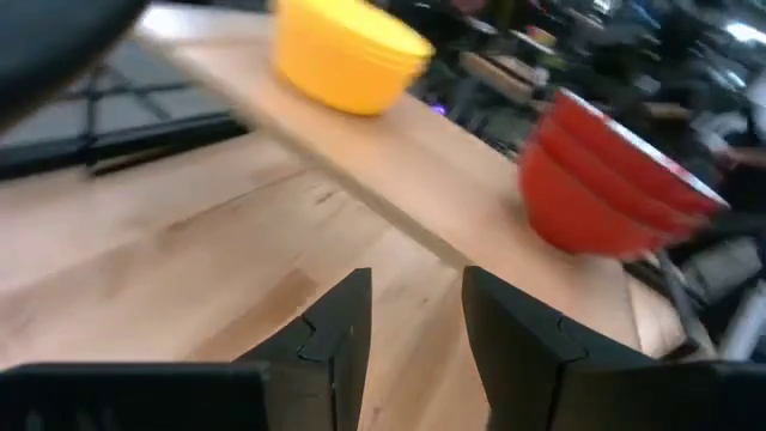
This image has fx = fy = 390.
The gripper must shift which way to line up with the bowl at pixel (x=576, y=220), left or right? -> right
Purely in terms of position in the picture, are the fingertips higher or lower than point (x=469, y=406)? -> higher
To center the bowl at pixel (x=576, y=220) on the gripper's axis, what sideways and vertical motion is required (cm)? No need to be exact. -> 11 right, then 3 down
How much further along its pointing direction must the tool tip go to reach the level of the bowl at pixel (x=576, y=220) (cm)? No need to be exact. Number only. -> 13
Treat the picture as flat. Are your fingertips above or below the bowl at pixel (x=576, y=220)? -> below
